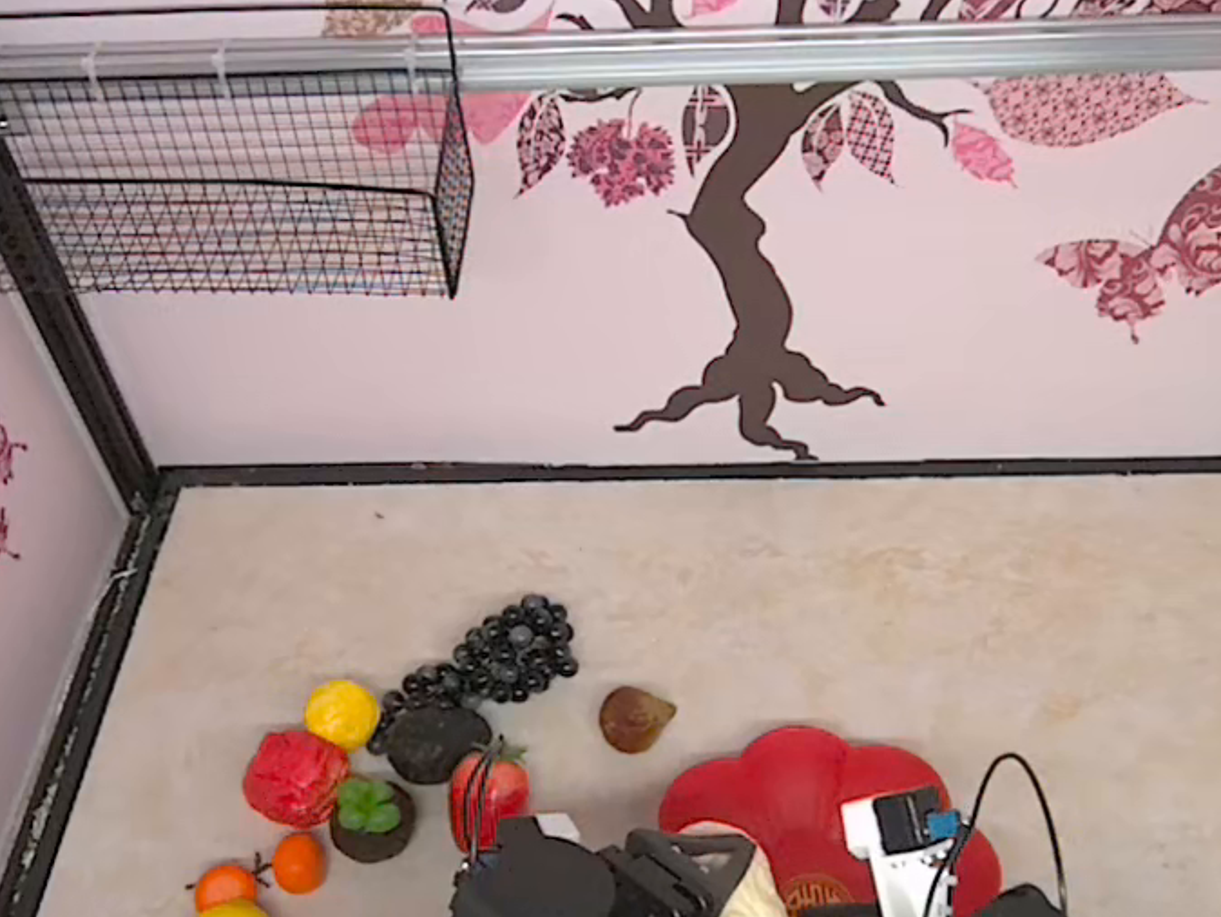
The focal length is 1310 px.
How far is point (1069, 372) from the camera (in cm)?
121.5
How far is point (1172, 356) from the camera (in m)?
1.195
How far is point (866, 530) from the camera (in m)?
1.204
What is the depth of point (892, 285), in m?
1.148
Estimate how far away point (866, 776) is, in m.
0.995
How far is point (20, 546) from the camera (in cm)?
107.3
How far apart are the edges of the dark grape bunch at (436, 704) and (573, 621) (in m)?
0.128
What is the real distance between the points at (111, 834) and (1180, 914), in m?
0.799
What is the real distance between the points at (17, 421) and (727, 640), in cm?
60.2
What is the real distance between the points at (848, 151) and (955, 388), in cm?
27.0
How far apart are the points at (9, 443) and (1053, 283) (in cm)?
88.5
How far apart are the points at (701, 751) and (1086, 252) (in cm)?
54.1
